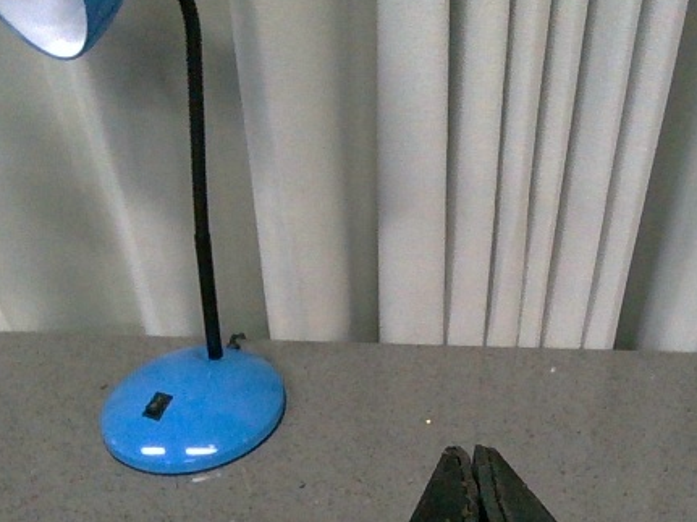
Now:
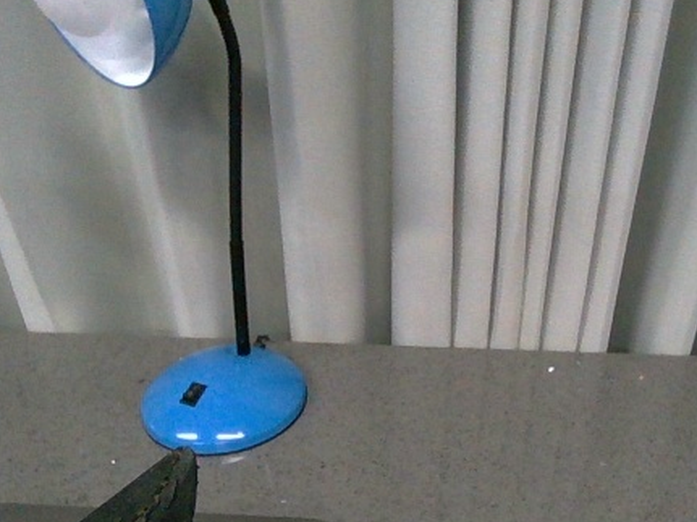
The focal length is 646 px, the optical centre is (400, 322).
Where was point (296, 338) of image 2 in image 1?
[275, 336]
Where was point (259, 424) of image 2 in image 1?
[233, 436]
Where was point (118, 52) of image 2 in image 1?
[49, 17]
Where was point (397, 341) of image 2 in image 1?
[385, 339]
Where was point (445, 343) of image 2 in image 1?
[438, 340]
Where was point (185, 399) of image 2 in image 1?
[148, 413]
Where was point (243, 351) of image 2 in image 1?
[214, 354]
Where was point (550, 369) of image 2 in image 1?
[552, 369]
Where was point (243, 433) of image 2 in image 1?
[215, 448]
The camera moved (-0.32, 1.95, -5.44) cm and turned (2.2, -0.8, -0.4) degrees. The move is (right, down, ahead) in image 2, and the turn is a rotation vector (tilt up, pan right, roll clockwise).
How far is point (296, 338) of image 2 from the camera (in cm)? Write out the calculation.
Same point in image 1: (275, 336)
Lens distortion: small
Corrected for the turn = (275, 336) rotated by (-2.2, 0.8, 0.4) degrees = (284, 360)
Parallax in y = 360 - 338 = 22 px
Pixels from centre = 360 - 322 = 38 px
Depth = (focal length · move down - pixels from centre · move ahead) / parallax = (646 · 1.95 - 38 · (-5.44)) / 22 = (1259.7 - (-206.72)) / 22 = 1466.42 / 22 = 66.7 cm
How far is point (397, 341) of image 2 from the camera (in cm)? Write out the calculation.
Same point in image 1: (385, 339)
Lens distortion: small
Corrected for the turn = (385, 339) rotated by (-2.2, 0.8, 0.4) degrees = (394, 364)
Parallax in y = 364 - 341 = 23 px
Pixels from centre = 364 - 322 = 42 px
Depth = (focal length · move down - pixels from centre · move ahead) / parallax = (646 · 1.95 - 42 · (-5.44)) / 23 = (1259.7 - (-228.48)) / 23 = 1488.18 / 23 = 64.7 cm
